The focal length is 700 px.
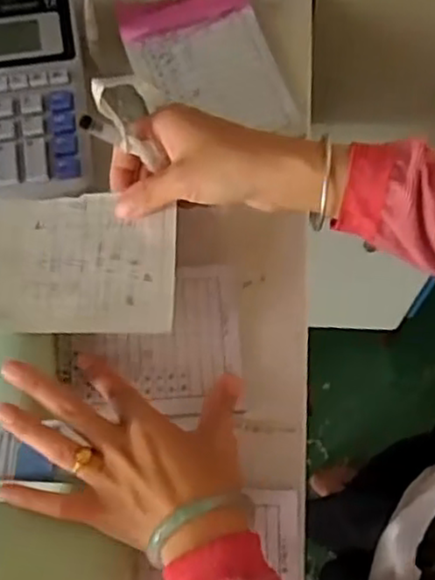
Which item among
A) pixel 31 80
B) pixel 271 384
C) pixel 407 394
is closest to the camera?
pixel 271 384

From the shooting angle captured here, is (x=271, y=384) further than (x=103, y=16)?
No

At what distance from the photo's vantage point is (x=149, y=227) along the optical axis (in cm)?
46.6

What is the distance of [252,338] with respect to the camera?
49.4 centimetres

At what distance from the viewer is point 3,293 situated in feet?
1.529

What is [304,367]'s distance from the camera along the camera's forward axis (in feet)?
1.617

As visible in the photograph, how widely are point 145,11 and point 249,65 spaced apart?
0.094m

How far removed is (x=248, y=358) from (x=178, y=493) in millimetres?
129

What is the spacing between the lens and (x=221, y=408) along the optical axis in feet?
1.453

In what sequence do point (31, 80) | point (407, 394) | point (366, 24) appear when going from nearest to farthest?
1. point (31, 80)
2. point (366, 24)
3. point (407, 394)

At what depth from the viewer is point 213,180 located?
43.2 cm

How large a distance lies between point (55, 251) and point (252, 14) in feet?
0.840

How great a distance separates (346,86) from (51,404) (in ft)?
1.478

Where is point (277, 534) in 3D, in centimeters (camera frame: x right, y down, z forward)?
(3.8, 15.7, 43.1)

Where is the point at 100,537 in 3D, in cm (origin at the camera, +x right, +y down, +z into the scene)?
(-7.0, 14.9, 40.5)

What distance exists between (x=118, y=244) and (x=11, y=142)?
0.130m

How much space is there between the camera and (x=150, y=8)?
579 mm

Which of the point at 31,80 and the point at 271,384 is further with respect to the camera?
the point at 31,80

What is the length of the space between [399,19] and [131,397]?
0.414 m

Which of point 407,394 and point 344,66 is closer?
point 344,66

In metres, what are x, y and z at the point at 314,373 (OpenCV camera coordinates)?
(0.189, 0.165, 1.348)

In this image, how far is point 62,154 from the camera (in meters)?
0.519

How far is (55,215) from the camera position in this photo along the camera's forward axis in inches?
18.80
